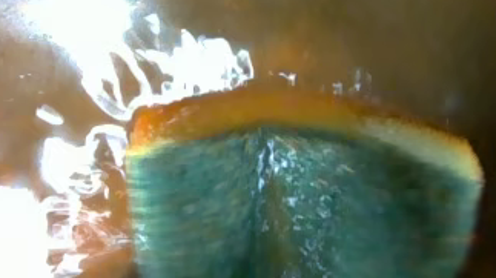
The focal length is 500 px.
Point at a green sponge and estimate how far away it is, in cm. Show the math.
Location: (298, 228)
Opposite edges: (131, 215), (476, 215)
Apparent size = 476 − 131 = 345 px
Physical size ≈ 5.7 cm
Distance = focal length × physical size / apparent size = 500 × 5.7 / 345 = 8.3 cm
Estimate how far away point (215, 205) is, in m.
0.09
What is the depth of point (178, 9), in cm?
9.0
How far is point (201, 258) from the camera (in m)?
0.08
